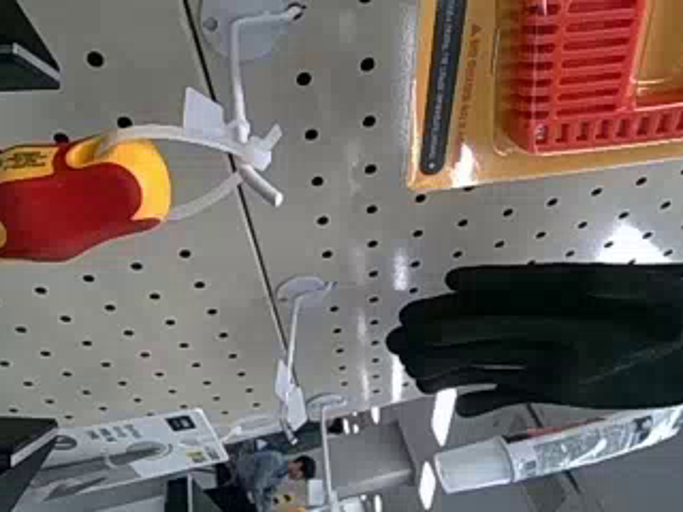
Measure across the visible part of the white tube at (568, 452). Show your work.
Physical size ≈ 3.5 cm
Edge pixels: (564, 430), (572, 468)
Size in pixels = sqrt((572 - 564)^2 + (468 - 430)^2) = 39 px
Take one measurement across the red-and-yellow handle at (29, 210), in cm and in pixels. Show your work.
Physical size ≈ 3.0 cm
Edge pixels: (21, 148), (36, 260)
Size in pixels = sqrt((36 - 21)^2 + (260 - 148)^2) = 113 px
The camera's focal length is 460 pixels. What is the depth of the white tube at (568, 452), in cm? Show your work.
Depth = focal length * physical size / size in pixels = 460 * 3.5 / 39 = 41.3 cm
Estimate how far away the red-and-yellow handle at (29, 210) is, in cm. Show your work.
Depth = focal length * physical size / size in pixels = 460 * 3.0 / 113 = 12.2 cm
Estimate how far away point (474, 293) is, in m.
0.247
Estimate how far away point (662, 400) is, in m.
0.252
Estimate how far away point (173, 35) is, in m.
0.184
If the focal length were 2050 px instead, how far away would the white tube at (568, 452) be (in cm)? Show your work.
Depth = focal length * physical size / size in pixels = 2050 * 3.5 / 39 = 184.0 cm
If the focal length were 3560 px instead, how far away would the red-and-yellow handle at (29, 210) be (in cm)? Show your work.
Depth = focal length * physical size / size in pixels = 3560 * 3.0 / 113 = 94.5 cm
